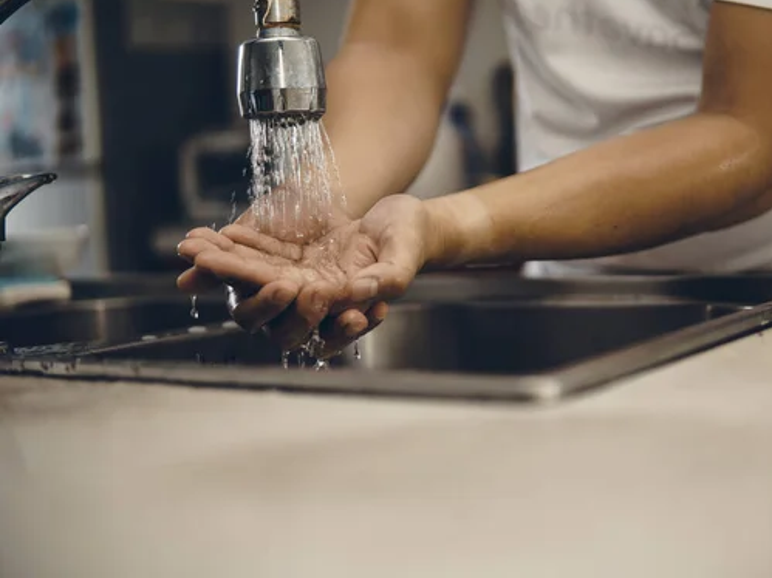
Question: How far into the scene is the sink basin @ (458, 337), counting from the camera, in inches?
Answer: Estimated at 44.4 in.

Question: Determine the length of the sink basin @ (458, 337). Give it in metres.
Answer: Maybe 0.420 m.

